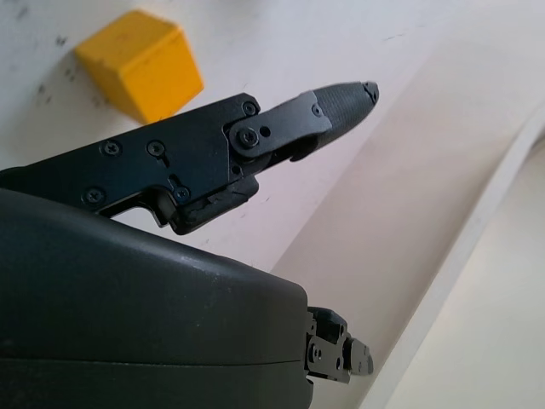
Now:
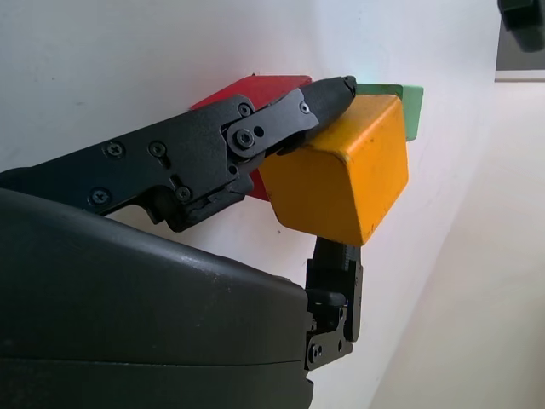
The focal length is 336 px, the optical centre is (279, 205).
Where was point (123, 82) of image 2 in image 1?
out of view
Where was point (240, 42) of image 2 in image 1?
out of view
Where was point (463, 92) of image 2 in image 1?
out of view
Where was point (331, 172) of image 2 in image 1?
out of view
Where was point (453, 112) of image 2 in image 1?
out of view
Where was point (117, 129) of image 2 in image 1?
out of view
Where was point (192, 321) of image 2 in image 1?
on the gripper
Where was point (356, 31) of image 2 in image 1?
out of view
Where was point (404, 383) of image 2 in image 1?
[336, 216]
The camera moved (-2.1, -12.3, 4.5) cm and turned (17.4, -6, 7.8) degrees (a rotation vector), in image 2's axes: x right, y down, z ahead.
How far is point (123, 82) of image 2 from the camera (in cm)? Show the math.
In image 1: out of view, so can't triangulate
Estimated depth: about 13.6 cm
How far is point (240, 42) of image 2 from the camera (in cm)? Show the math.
In image 1: out of view, so can't triangulate
Estimated depth: about 17.4 cm
